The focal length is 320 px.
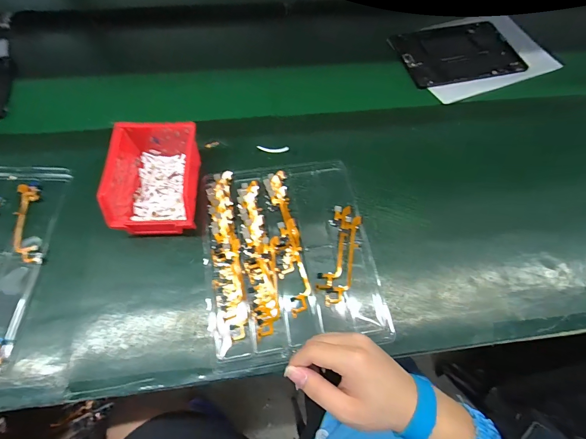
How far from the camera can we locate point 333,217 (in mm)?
454

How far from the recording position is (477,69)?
2.073 feet

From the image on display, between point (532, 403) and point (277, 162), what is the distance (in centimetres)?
93.6

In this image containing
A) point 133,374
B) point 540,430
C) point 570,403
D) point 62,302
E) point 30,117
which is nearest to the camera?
point 540,430

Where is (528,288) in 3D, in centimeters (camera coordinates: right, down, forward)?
(32.1, 9.5, 43.1)

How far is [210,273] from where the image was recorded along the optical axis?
0.411 m

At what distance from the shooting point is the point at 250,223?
436 mm

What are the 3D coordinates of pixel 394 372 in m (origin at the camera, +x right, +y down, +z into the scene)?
(0.093, 0.139, 0.288)

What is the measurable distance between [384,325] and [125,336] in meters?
0.317

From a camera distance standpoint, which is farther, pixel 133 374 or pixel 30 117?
pixel 30 117

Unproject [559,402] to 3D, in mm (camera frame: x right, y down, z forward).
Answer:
(671, 460, 793)

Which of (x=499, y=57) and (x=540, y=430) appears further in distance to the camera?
(x=499, y=57)

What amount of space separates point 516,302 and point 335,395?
12.08 inches

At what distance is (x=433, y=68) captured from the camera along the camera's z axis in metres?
0.628

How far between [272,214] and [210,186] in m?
0.100

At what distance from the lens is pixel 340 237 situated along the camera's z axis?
1.431ft

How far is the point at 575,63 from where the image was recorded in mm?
685

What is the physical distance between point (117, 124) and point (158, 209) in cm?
12.6

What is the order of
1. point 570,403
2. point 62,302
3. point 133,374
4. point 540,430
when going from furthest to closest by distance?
point 570,403 → point 62,302 → point 133,374 → point 540,430

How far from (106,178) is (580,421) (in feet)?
3.704

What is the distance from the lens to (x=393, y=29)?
697mm

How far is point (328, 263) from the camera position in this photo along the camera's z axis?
0.421 metres

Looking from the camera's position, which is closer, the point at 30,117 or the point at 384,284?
the point at 384,284
